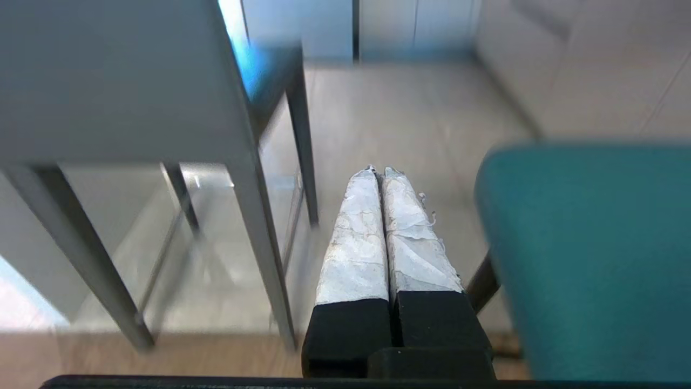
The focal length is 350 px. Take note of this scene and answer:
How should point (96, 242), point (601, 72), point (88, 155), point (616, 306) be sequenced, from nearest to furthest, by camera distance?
point (616, 306), point (88, 155), point (96, 242), point (601, 72)

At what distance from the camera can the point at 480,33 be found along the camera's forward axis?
2.010 m

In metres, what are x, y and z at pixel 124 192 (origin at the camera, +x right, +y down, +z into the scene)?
(-0.694, -0.023, 1.085)

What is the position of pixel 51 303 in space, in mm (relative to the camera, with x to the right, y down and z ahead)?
(-696, 244, 817)

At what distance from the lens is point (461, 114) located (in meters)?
1.682

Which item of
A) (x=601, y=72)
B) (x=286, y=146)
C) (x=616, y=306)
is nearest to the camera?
(x=616, y=306)

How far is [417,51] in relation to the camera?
2.162 m

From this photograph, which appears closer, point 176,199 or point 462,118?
point 176,199

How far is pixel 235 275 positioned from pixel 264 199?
0.535 m

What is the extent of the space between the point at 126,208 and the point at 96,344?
0.421 m

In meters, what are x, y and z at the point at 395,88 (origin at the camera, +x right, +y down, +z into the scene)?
(0.266, -0.601, 1.894)

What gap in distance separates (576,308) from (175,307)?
927 millimetres

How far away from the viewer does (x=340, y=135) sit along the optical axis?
154.8 cm

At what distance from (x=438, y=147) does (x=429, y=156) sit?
0.080 metres

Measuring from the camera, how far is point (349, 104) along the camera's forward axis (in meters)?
1.762

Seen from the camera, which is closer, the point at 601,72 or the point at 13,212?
the point at 13,212

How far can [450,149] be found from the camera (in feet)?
4.808

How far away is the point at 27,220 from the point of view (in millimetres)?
754

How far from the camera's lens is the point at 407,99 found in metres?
1.797

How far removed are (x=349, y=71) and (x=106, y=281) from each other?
174.4 cm

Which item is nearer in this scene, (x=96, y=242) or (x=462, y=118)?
(x=96, y=242)

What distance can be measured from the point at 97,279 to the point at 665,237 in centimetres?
81.8

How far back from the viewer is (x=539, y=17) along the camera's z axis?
1384 mm
